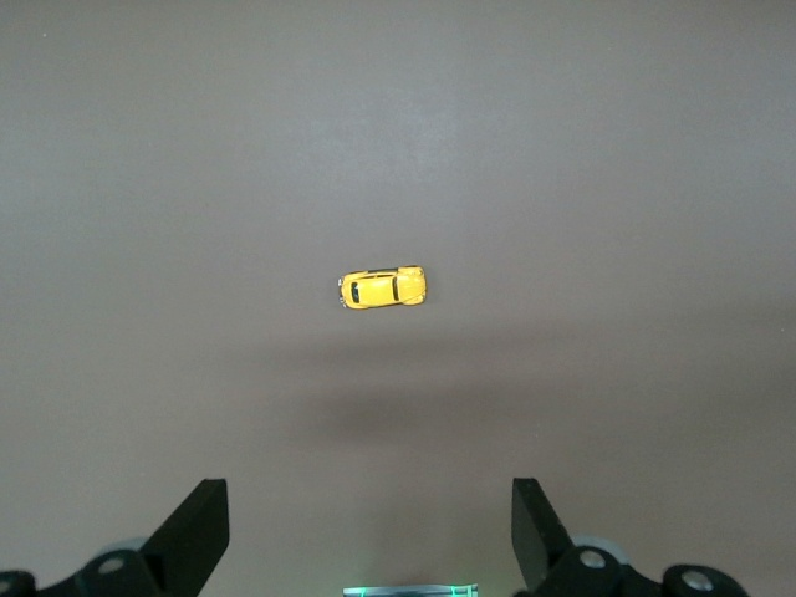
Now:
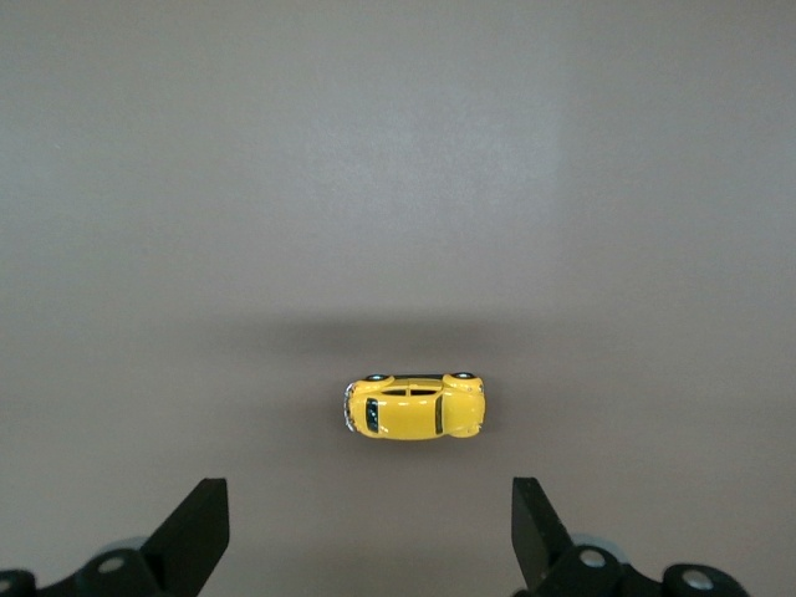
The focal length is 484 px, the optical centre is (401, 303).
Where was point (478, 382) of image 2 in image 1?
[419, 269]
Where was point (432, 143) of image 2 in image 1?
[378, 123]
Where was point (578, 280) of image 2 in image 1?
[477, 201]
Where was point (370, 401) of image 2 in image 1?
[353, 284]
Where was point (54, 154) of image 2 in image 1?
[148, 149]
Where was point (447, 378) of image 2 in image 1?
[400, 269]
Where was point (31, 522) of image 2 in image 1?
[151, 383]
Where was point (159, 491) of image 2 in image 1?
[228, 357]
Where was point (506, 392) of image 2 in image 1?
[439, 276]
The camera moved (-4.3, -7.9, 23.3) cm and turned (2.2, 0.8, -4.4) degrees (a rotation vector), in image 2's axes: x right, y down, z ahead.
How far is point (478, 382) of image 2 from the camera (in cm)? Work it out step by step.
Match in image 1: (419, 269)
Lens distortion: small
With the camera's turn undone = (419, 269) rotated by (-2.2, -0.8, 4.4) degrees = (414, 289)
Parallax in y = 289 - 382 = -93 px
Pixels from centre = 289 - 303 = -14 px
Depth = (focal length * move down - pixels from centre * move ahead) / parallax = (484 * (-7.9) - (-14) * 23.3) / (-93) = (-3823.6 - (-326.2)) / (-93) = -3497.4 / (-93) = 37.6 cm
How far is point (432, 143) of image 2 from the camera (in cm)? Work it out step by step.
Match in image 1: (378, 123)
Lens distortion: small
With the camera's turn undone = (378, 123) rotated by (-2.2, -0.8, 4.4) degrees = (385, 142)
Parallax in x = 385 - 432 = -47 px
Pixels from centre = 385 - 401 = -16 px
Depth = (focal length * move right - pixels from centre * move ahead) / parallax = (484 * (-4.3) - (-16) * 23.3) / (-47) = (-2081.2 - (-372.8)) / (-47) = -1708.4 / (-47) = 36.3 cm
